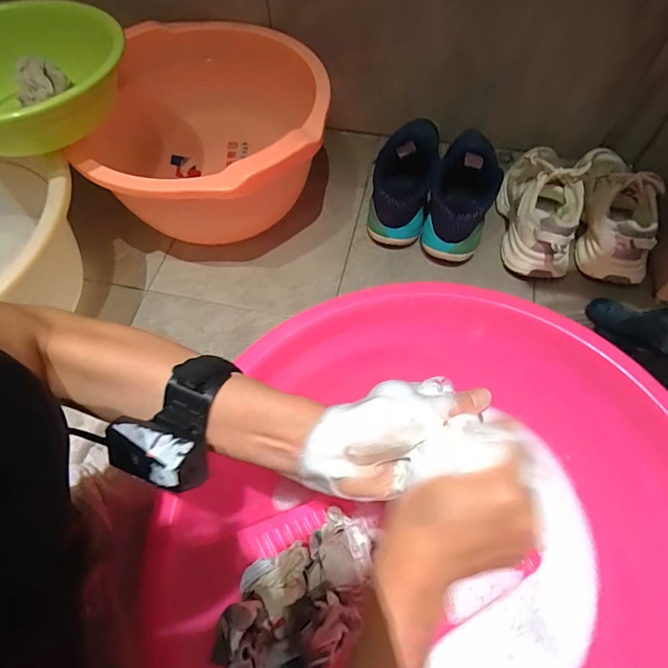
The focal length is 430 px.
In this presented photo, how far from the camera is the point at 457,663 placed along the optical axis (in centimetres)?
42.6

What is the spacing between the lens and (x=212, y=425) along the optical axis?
298mm

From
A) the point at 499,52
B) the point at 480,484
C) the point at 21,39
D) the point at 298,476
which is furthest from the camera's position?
the point at 499,52

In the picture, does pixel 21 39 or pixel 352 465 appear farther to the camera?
pixel 21 39

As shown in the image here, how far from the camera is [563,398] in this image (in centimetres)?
48.8

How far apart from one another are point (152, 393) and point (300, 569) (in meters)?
0.189

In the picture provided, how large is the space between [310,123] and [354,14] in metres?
0.287

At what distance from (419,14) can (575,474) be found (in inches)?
28.78

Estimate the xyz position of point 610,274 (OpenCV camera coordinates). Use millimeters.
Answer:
(425, -91, 660)

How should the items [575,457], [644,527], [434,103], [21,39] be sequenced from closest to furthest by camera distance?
[644,527], [575,457], [21,39], [434,103]

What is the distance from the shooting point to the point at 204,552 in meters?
0.371

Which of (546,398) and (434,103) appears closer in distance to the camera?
(546,398)

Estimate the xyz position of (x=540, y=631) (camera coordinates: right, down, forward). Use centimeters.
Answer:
(21.0, 30.1, 43.6)

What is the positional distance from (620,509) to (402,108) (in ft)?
2.444

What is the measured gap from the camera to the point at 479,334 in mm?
490

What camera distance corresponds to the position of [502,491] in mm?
246

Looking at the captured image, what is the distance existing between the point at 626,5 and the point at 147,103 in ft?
2.486

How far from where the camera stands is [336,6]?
2.343ft

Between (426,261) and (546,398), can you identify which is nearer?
(546,398)

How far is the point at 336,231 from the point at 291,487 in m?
0.430

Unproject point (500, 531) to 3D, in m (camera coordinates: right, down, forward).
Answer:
(0.095, 0.113, 0.246)

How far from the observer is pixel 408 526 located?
0.267 m

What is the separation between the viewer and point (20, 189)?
28.21 inches
